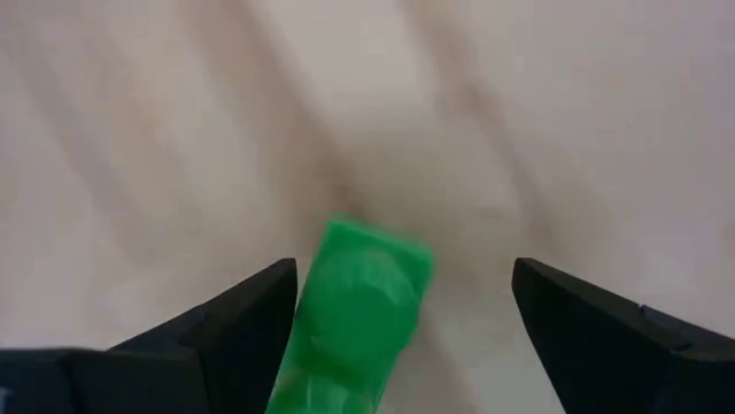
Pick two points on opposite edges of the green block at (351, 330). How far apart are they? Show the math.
True size ≈ 2.9 cm
Endpoints: (295, 313), (404, 347)
Apparent size = √((404 − 295)² + (347 − 313)²) = 114 px
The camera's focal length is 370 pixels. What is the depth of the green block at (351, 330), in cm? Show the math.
Distance = focal length × true size ÷ apparent size = 370 × 2.9 ÷ 114 = 9.4 cm
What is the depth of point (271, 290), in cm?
8.4
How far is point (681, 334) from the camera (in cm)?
6.1
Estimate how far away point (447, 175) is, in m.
0.12
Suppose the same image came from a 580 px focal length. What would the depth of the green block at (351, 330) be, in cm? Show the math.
Distance = focal length × true size ÷ apparent size = 580 × 2.9 ÷ 114 = 14.8 cm
